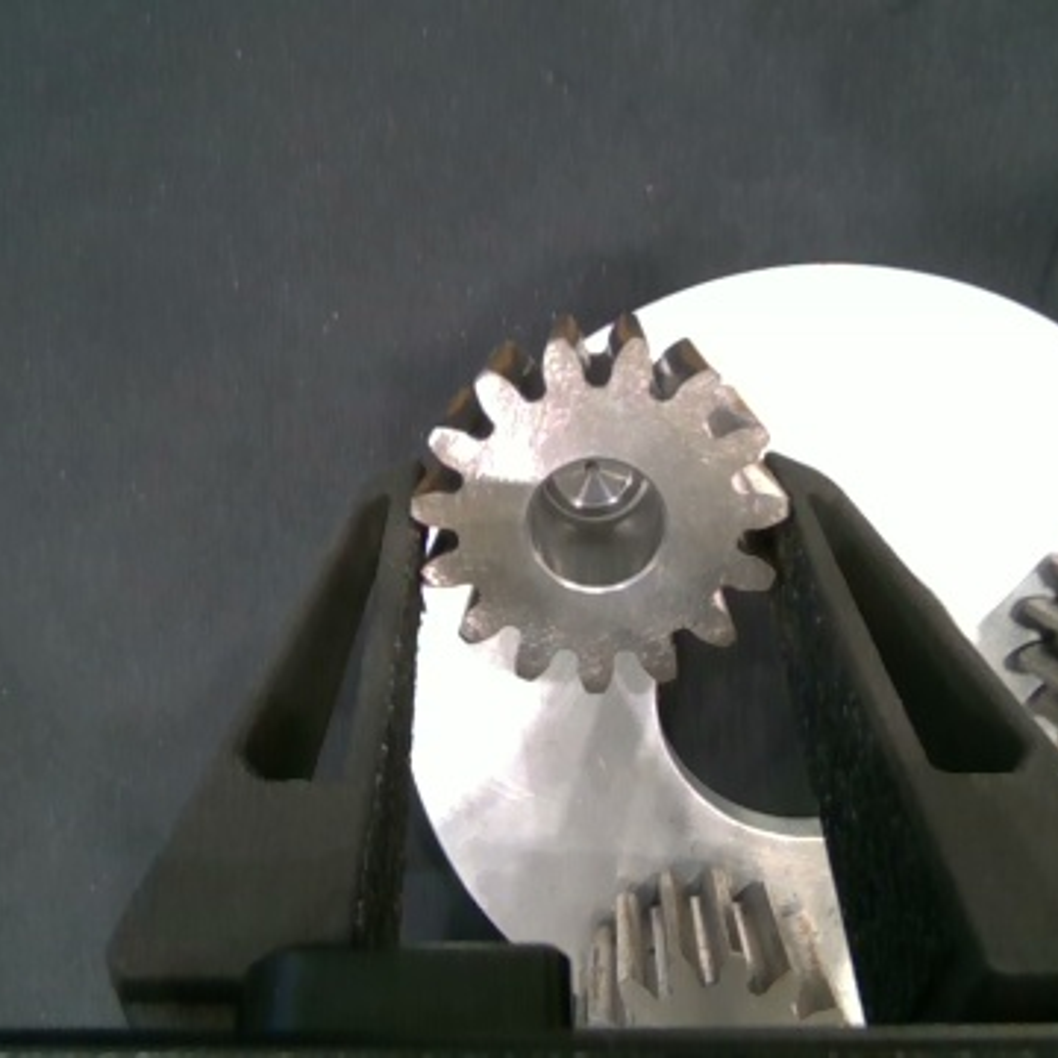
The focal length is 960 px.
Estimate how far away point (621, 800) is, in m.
0.161
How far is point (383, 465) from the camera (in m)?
0.163
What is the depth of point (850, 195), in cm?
15.0
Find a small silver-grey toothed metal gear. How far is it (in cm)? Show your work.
Location: (700, 959)
Edge pixels: (590, 950), (811, 945)
Apparent span = √((811 − 590)² + (950 − 945)²) = 221 px
Actual span ≈ 3.5 cm
Depth = focal length × actual span / apparent span = 960 × 3.5 / 221 = 15.2 cm
